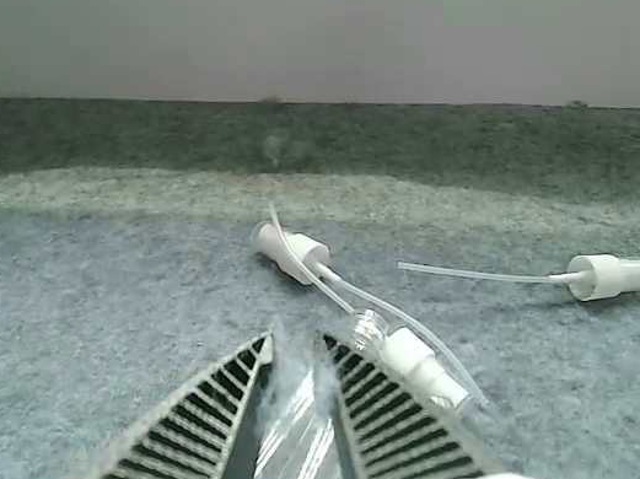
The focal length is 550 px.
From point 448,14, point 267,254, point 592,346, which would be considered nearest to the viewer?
point 592,346

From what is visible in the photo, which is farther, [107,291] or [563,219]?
[563,219]

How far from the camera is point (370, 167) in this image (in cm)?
38.2

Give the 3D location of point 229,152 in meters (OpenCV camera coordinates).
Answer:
(-0.064, -0.061, 0.393)

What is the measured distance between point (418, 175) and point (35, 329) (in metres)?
0.248

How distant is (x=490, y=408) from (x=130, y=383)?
6.12 inches

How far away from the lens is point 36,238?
31.4 cm

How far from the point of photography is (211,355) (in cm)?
25.2

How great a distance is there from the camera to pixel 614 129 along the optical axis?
0.425 meters

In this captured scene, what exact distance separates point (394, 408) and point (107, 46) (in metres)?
0.405

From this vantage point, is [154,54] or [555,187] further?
[154,54]

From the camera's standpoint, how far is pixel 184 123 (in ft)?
1.394

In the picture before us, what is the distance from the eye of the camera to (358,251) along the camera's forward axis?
0.314 meters

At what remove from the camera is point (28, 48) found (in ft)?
1.392

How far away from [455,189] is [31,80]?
1.109 ft

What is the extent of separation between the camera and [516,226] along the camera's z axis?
335 mm

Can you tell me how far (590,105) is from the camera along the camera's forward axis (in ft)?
1.482

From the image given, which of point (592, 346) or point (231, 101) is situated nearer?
point (592, 346)

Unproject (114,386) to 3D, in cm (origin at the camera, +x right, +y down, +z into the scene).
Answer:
(-8.9, 6.4, 23.8)

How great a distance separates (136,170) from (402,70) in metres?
0.213

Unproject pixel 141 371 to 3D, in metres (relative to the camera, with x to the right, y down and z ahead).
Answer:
(-0.080, 0.059, 0.245)

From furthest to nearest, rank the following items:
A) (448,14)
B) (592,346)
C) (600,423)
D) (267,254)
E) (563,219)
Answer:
(448,14) > (563,219) > (267,254) > (592,346) > (600,423)

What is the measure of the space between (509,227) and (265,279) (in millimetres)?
149
